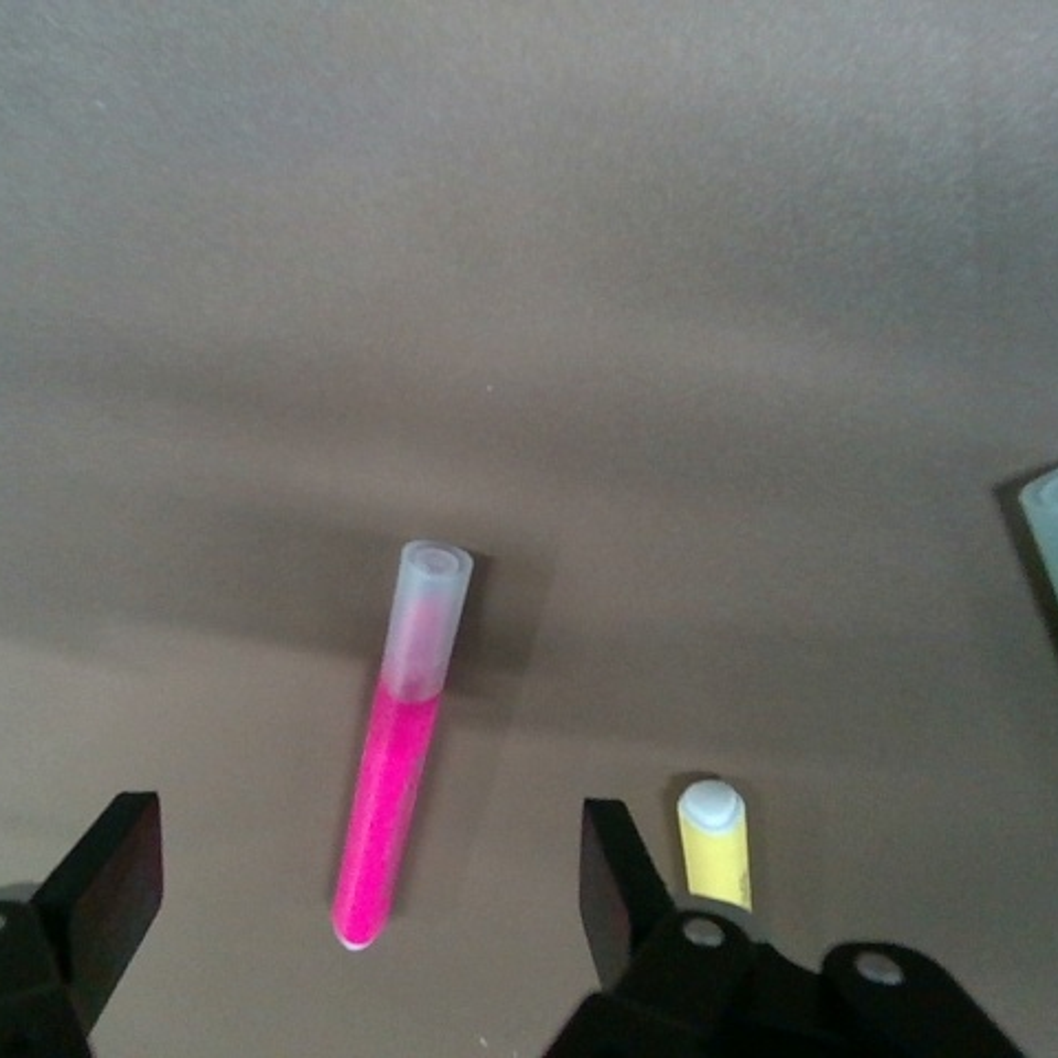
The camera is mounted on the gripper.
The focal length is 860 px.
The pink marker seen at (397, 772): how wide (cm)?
1.6 cm
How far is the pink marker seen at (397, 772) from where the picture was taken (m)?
0.212 m
